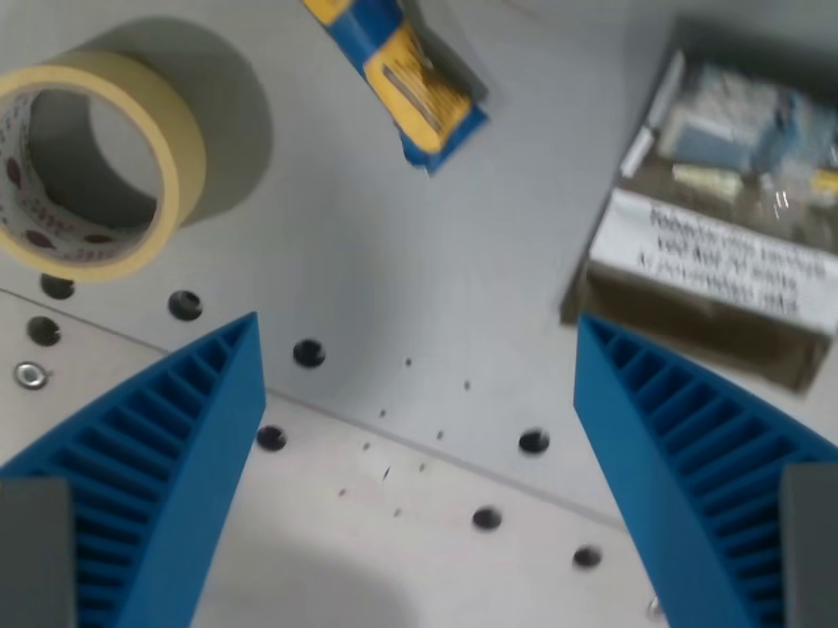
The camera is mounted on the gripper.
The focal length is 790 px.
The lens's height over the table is 0.39 m.
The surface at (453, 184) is 0.00 m above the table.
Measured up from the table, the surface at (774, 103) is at 0.03 m.
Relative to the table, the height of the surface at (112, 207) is 0.00 m.
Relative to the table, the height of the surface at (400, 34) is 0.03 m.
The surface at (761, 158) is 0.03 m above the table.
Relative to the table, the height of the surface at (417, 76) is 0.03 m.
